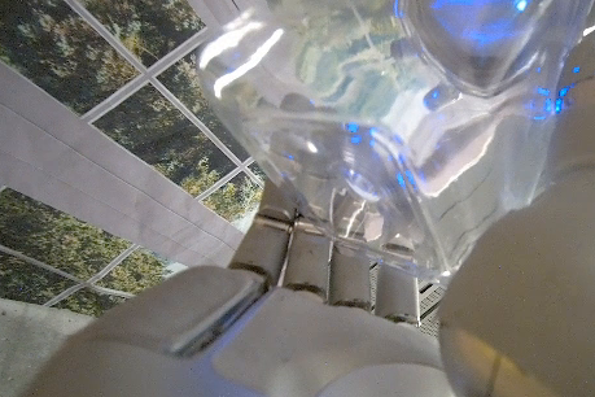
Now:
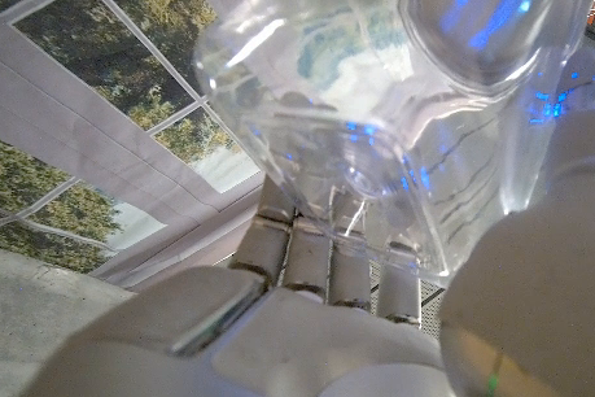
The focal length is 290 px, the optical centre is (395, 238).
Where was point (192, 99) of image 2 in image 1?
[235, 165]
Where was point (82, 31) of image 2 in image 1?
[145, 121]
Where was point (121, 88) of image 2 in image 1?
[175, 164]
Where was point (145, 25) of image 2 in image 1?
[196, 108]
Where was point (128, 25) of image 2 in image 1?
[182, 110]
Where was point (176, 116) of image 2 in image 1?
[221, 181]
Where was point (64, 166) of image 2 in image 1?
[126, 236]
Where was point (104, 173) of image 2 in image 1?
[159, 238]
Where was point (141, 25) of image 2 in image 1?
[193, 108]
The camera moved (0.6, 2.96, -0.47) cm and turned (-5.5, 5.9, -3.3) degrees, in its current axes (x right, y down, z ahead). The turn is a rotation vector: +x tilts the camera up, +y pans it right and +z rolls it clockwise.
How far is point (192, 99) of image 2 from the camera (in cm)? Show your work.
Same point in image 1: (235, 165)
Lens distortion: small, but non-square pixels can throw off triangulation
Estimated depth ≈ 55.1 cm
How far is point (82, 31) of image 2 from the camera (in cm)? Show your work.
Same point in image 1: (145, 121)
Lens distortion: small, but non-square pixels can throw off triangulation
Estimated depth ≈ 42.2 cm
